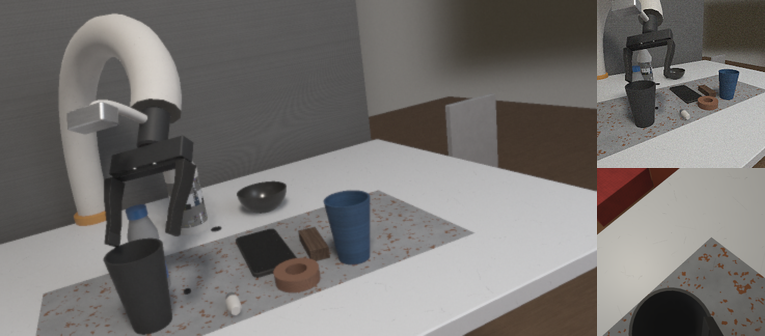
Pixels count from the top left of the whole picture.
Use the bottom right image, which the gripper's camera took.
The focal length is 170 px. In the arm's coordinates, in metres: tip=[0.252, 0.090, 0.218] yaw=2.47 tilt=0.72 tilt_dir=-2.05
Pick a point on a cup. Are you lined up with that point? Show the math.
Cup: pixel (669, 314)
Spot straight below the gripper: (663, 330)
Gap right in the picture ~ 0.009 m
Gap up in the picture ~ 0.020 m
Picture right, in the arm's axes = (cos(yaw), sin(yaw)) = (cos(2.47), sin(2.47)) = (-0.783, 0.622)
Picture up, in the arm's axes = (-sin(yaw), cos(yaw)) = (-0.622, -0.783)
Move = gap right * picture right + gap up * picture up = 0.009 * (-0.783, 0.622) + 0.020 * (-0.622, -0.783) = (-0.019, -0.010) m
Target = tip + move = (0.252, 0.090) + (-0.019, -0.010) = (0.233, 0.080) m
Distance to move = sqrt((-0.019)**2 + (-0.010)**2) = 0.021 m
Lined up (within 0.02 m)? 0.021 >= 0.02, so no
